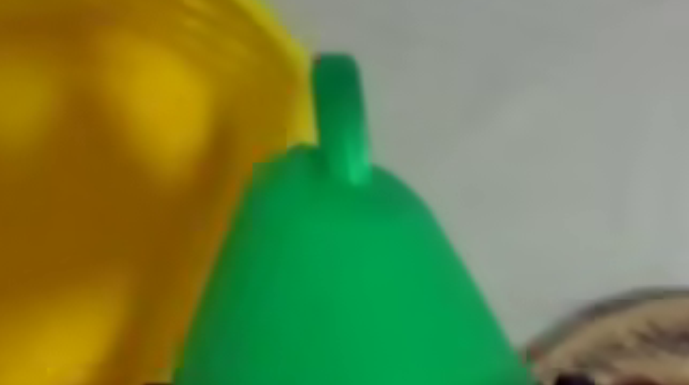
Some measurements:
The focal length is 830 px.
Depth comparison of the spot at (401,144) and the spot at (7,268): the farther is the spot at (401,144).
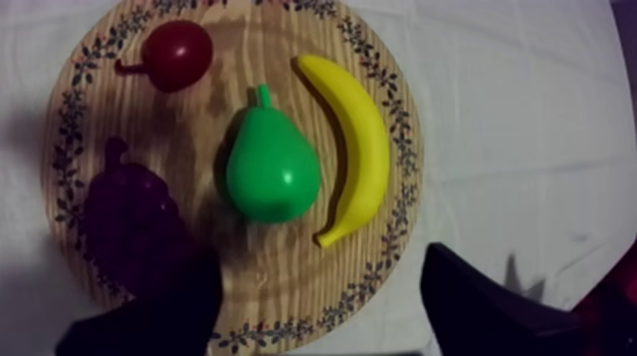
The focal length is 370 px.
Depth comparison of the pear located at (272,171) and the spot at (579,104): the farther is the spot at (579,104).
